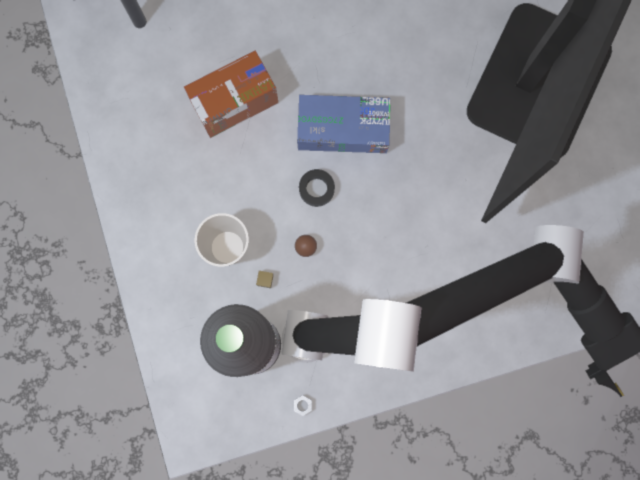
Relative to the camera, the bottle at x=239, y=341 sits at a depth of 90 centimeters.
The real-world distance between the cube at x=264, y=279 and the box at x=343, y=124 is approximately 26 centimeters.
The z-distance from the camera to the box at x=343, y=124 is 121 centimeters.
